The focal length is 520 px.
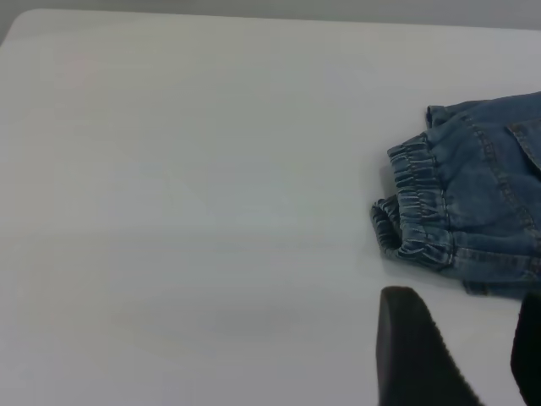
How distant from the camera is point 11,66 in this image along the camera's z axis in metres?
0.62

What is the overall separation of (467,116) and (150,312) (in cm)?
37.4

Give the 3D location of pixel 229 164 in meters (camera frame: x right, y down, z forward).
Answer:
(-0.050, -0.047, 0.550)

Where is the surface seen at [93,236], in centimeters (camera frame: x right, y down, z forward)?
(-17.2, 2.6, 48.9)

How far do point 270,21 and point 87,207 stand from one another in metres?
0.36

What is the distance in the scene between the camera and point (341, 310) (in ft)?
1.51

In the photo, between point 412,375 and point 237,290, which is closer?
point 412,375

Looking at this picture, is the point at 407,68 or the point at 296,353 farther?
the point at 407,68

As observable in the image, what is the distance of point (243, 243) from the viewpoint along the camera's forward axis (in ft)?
1.62

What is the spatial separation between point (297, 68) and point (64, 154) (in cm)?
29.1

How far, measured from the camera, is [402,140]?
581 mm

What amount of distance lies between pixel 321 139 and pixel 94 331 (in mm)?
306

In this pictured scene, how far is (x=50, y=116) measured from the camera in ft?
1.88

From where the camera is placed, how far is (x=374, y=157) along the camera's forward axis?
1.856ft

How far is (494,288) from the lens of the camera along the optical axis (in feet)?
1.56

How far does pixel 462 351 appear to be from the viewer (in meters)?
0.44

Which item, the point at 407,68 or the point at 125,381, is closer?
the point at 125,381

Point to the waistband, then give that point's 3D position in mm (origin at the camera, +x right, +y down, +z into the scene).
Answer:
[414,207], at (130, -1, 486)
